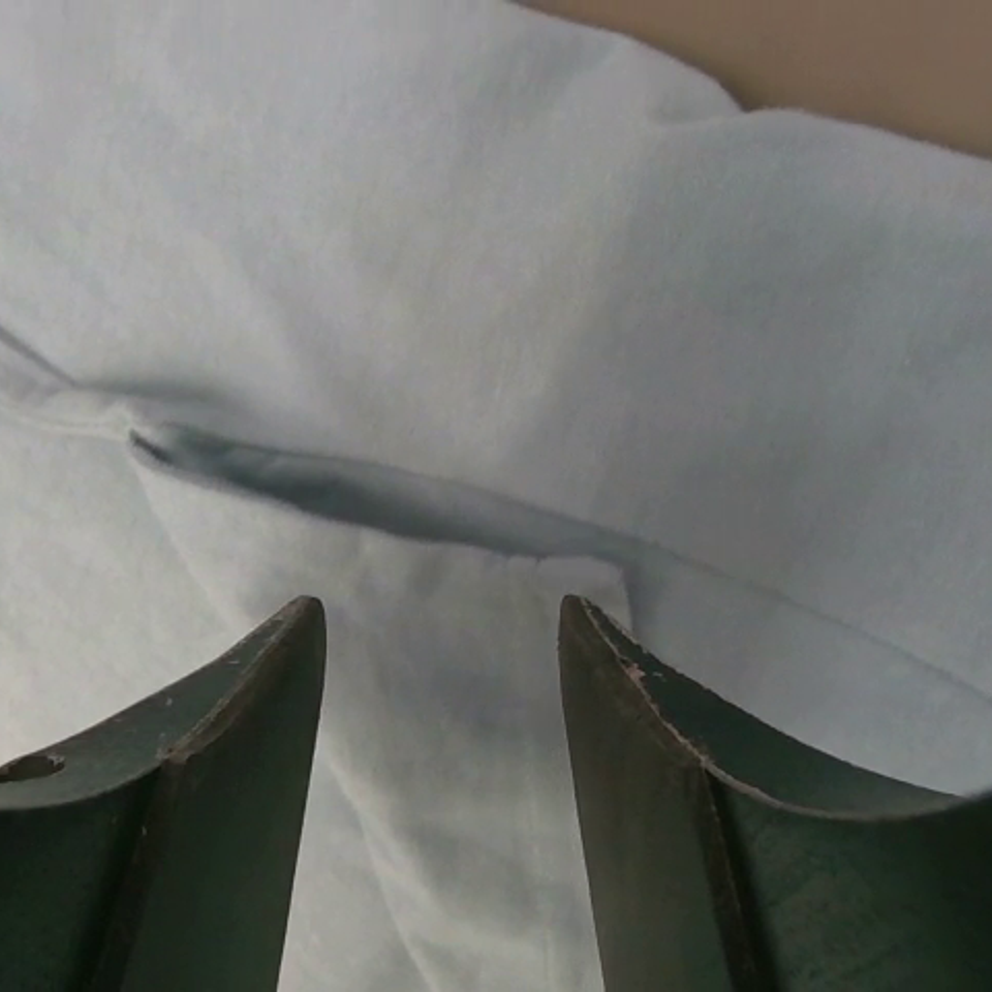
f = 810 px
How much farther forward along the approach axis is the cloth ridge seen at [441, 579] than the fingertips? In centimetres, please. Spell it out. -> Two centimetres
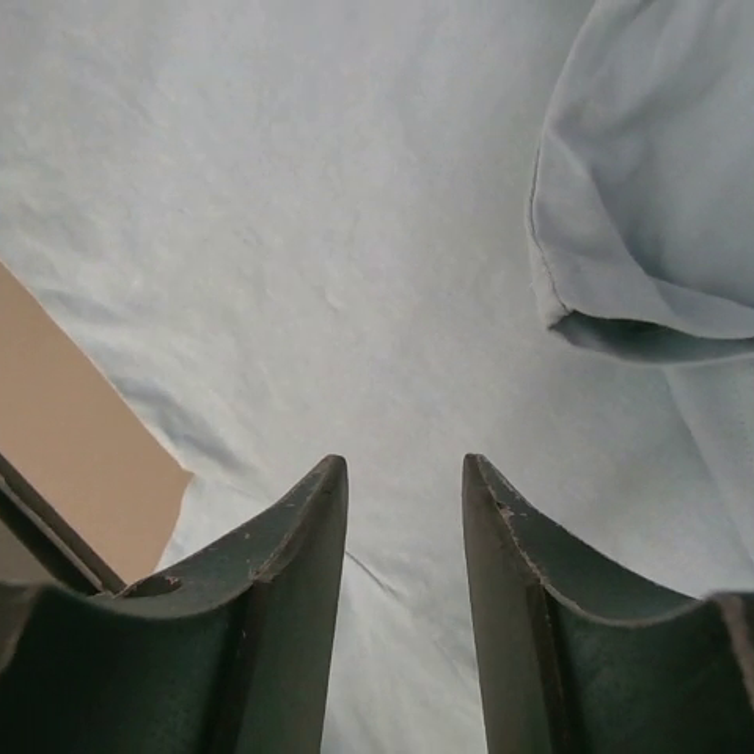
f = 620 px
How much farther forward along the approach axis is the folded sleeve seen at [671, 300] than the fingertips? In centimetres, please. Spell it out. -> Six centimetres
